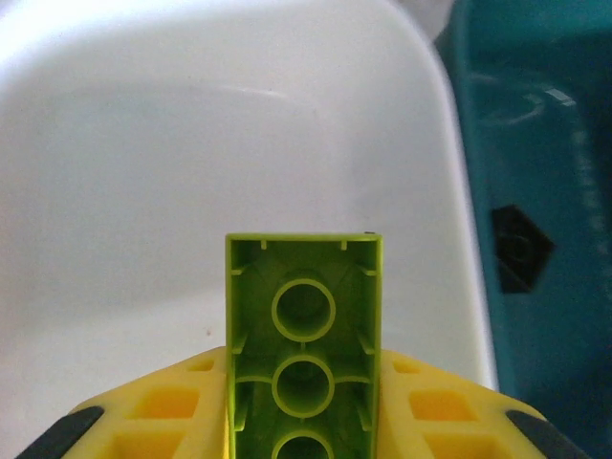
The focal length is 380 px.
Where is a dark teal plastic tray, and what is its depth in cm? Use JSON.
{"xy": [528, 62], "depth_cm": 21.8}
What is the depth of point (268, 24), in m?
0.141
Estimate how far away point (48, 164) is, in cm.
14.1
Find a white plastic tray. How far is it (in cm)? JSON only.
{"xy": [170, 124], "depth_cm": 16.1}
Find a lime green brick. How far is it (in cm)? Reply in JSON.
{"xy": [304, 291], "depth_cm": 9.0}
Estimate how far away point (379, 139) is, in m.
0.161
